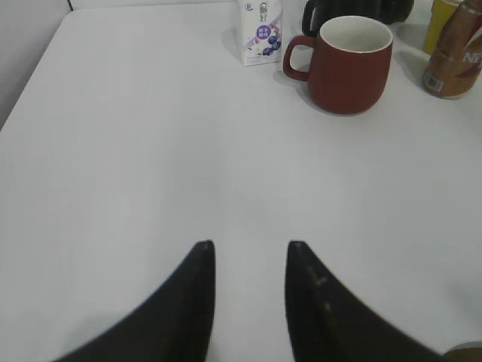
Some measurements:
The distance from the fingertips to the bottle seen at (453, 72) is 16 inches.
